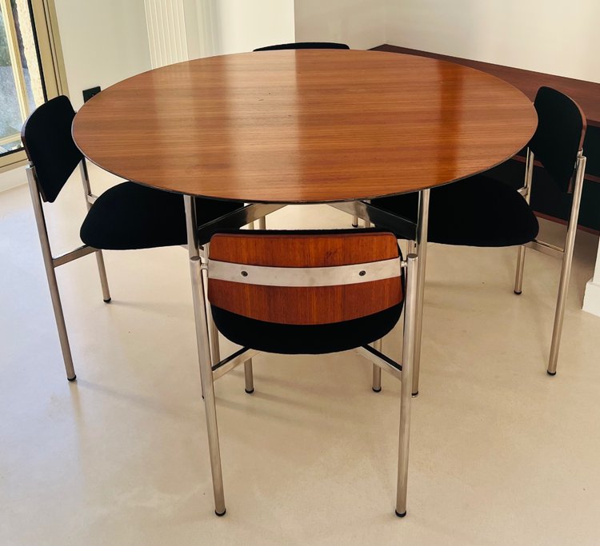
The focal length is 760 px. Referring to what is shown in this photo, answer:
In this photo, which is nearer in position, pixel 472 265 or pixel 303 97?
pixel 303 97

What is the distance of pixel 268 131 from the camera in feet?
6.36

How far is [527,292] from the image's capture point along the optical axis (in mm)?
2715

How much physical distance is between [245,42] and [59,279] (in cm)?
157

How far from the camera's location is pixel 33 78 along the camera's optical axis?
389 centimetres

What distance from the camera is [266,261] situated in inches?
58.4

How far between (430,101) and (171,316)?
113 centimetres

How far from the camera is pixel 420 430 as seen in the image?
6.84 ft

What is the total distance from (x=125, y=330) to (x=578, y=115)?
61.0 inches

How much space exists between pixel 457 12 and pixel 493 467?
7.46ft

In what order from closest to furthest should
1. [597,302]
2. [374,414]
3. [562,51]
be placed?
1. [374,414]
2. [597,302]
3. [562,51]

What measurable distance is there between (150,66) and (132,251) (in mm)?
1618

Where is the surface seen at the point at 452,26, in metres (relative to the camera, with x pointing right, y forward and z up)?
(0.70, 3.52, 1.13)

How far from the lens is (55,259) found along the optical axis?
7.19ft

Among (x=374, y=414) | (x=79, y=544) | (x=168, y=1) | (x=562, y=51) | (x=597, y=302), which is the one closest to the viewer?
(x=79, y=544)

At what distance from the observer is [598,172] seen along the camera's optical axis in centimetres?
262

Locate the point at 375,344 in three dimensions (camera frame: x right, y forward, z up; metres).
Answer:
(0.23, 2.28, -0.21)

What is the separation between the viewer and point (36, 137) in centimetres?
203

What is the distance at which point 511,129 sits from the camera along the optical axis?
1.92 metres

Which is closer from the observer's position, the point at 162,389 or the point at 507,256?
the point at 162,389

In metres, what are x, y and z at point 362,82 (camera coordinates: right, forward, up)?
(0.19, 2.34, 0.58)

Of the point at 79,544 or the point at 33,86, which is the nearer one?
the point at 79,544

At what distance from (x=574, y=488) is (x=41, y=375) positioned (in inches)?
61.5
